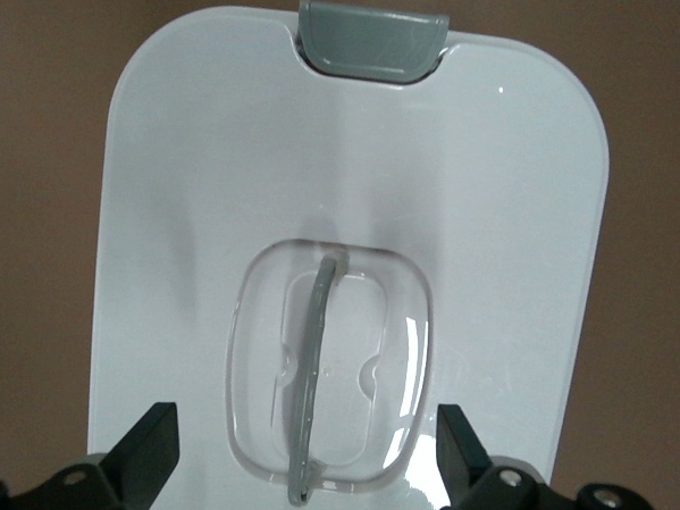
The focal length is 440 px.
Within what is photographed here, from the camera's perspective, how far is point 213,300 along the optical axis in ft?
0.69

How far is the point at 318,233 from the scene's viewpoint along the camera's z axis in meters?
0.20

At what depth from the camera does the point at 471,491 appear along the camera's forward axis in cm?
10.0

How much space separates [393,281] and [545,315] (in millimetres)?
73

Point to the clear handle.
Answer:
(312,382)

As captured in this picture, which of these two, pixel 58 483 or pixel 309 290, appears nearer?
pixel 58 483

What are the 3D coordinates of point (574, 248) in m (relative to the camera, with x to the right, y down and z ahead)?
(0.108, -0.003, 0.202)

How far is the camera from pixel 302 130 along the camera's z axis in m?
0.20

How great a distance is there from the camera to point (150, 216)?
0.678ft

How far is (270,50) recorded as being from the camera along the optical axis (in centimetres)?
19.5

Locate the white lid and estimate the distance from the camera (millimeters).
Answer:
(196, 189), 205 millimeters

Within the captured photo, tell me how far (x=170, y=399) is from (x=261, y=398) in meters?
0.05

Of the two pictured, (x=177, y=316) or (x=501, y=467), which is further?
(x=177, y=316)

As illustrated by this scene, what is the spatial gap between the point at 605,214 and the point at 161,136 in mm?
222

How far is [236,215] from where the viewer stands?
20.6 centimetres

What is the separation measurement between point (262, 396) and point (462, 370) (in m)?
0.10

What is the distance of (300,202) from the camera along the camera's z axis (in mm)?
204

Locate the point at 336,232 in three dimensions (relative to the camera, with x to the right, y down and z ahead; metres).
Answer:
(-0.002, -0.010, 0.205)

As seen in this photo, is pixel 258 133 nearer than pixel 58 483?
No
